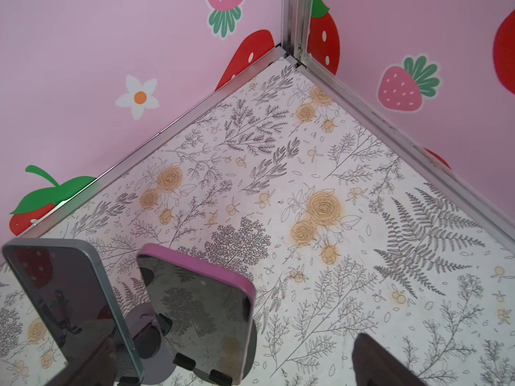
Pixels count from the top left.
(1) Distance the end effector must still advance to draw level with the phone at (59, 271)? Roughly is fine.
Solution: Approximately 7 centimeters
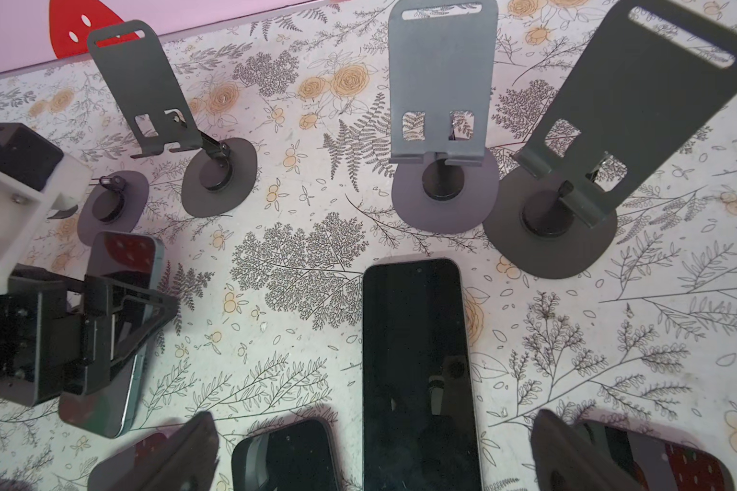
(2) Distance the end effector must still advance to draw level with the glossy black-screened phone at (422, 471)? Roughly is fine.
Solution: Approximately 5 centimeters
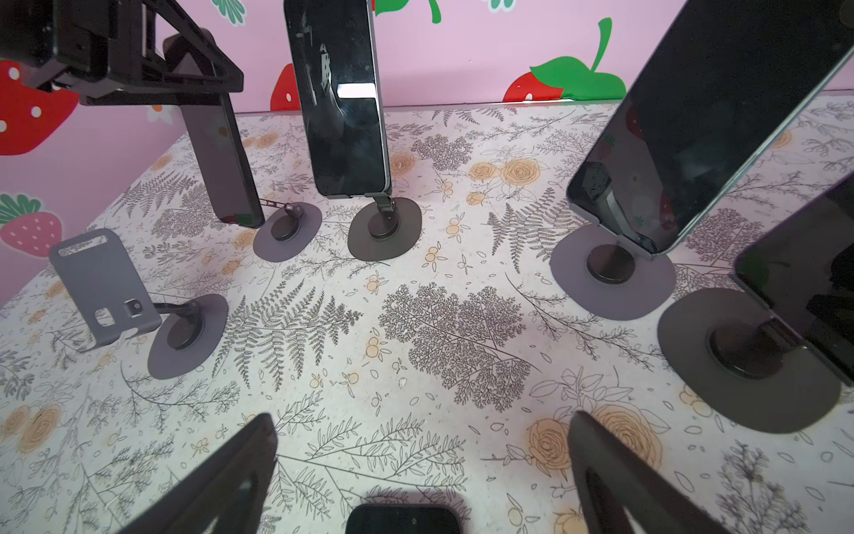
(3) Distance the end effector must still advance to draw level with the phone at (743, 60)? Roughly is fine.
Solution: Approximately 10 centimeters
